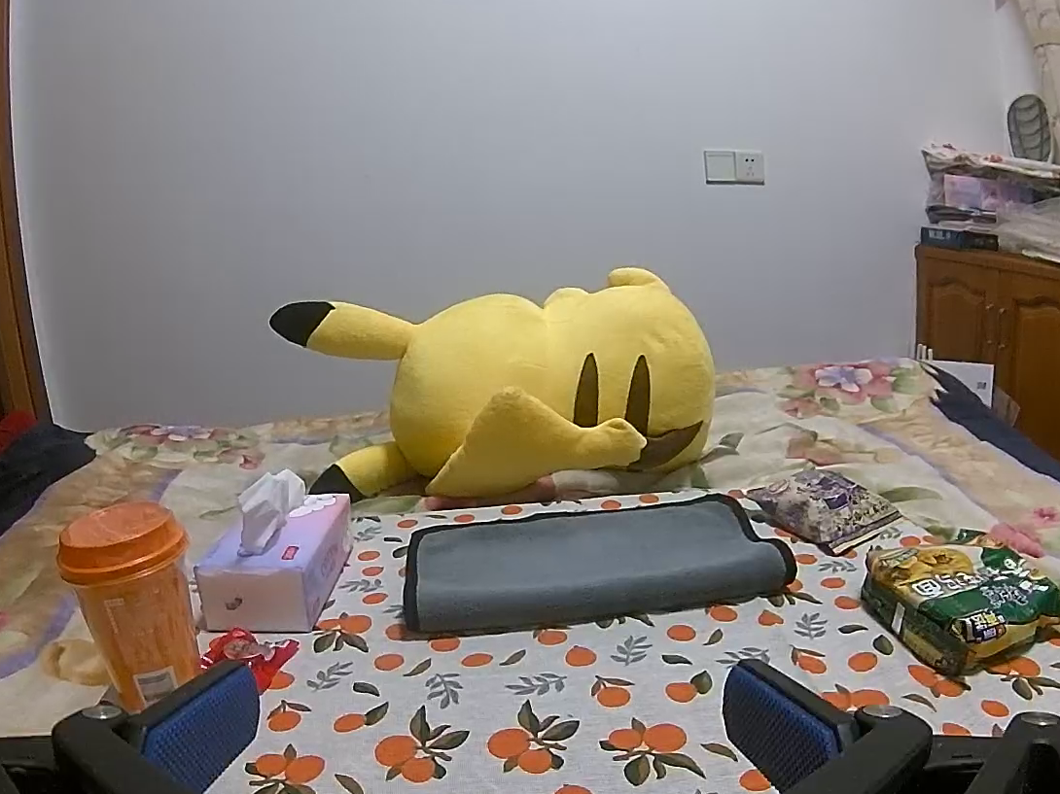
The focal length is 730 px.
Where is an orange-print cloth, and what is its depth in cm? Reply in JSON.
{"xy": [490, 730], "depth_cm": 41.3}
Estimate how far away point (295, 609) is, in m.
0.525
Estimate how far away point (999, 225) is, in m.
1.394
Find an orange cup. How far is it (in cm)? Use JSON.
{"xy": [129, 589], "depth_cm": 36.9}
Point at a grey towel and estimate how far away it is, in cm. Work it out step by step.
Pixel: (592, 566)
Edges: (404, 584), (783, 544)
Apparent size = sqrt((783 - 404)**2 + (584 - 544)**2) = 381 px
True size ~ 30.1 cm
Depth = focal length * true size / apparent size = 730 * 30.1 / 381 = 57.7 cm
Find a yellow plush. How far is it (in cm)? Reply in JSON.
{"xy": [537, 398], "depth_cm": 80.2}
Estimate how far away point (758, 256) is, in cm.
182.7
